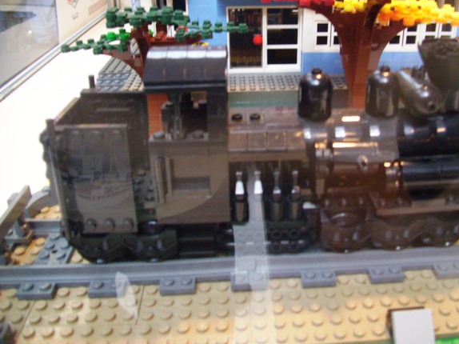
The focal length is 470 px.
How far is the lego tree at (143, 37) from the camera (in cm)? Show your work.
Endpoints: (60, 49), (248, 30)
True size ≈ 13.4 cm
Size in the image = √((248 − 60)² + (49 − 30)²) = 189 px
Depth = focal length × true size / size in the image = 470 × 13.4 / 189 = 33.3 cm
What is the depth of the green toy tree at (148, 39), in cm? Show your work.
Endpoints: (61, 51), (248, 30)
True size ≈ 13.3 cm
Size in the image = √((248 − 61)² + (51 − 30)²) = 188 px
Depth = focal length × true size / size in the image = 470 × 13.3 / 188 = 33.2 cm
